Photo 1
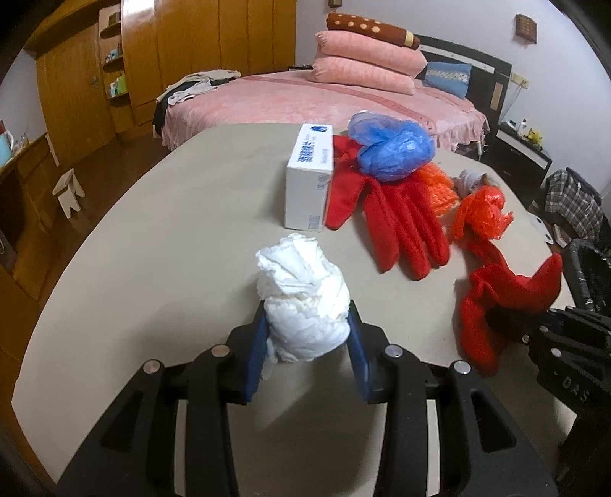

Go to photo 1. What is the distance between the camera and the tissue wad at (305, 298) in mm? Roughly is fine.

97 mm.

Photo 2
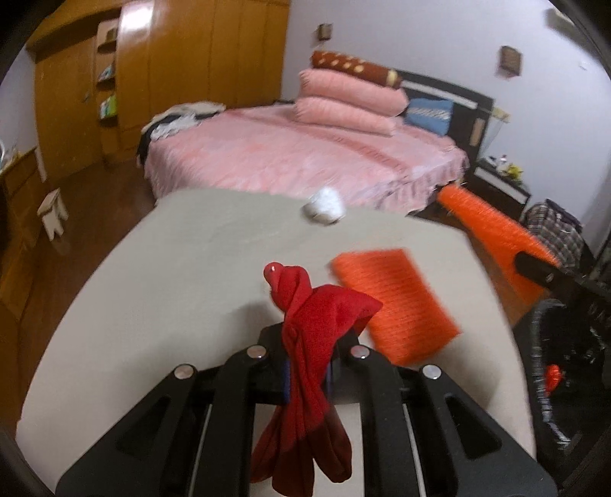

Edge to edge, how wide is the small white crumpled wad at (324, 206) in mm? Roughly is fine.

59 mm.

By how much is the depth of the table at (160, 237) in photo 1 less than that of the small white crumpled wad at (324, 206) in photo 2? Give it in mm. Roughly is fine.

149 mm.

